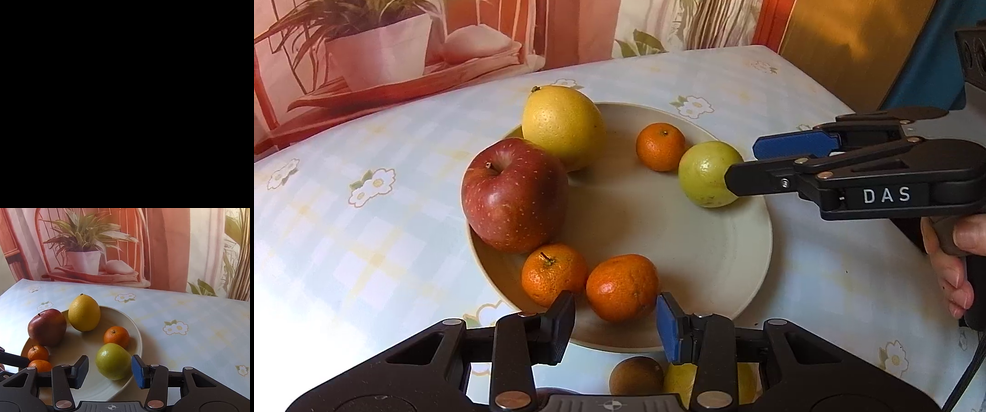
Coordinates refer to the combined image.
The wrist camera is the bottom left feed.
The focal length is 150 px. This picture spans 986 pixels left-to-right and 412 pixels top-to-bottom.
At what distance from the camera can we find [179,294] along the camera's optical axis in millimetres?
347

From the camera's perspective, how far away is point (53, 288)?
0.427m

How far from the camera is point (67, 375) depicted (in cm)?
9.1

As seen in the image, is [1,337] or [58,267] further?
[58,267]

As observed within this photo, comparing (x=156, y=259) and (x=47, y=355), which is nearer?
(x=47, y=355)

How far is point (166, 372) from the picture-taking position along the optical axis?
0.087 metres

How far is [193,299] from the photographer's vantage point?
0.325m

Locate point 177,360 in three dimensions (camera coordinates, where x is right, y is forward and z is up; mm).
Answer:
(78, 211, -72)

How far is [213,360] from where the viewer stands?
0.659 feet

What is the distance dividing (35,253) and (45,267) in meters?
0.077

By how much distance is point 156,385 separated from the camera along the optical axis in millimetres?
72

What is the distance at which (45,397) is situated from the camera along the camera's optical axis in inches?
6.04

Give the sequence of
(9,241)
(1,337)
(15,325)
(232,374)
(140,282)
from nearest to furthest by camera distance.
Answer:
(232,374)
(1,337)
(15,325)
(140,282)
(9,241)

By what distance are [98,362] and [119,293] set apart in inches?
8.33

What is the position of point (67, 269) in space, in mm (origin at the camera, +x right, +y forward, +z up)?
(-215, 548, 155)

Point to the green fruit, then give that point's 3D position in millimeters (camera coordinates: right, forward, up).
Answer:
[111,361], at (-14, 171, -58)

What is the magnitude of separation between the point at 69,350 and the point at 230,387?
255 mm

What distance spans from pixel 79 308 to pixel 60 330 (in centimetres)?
4.7
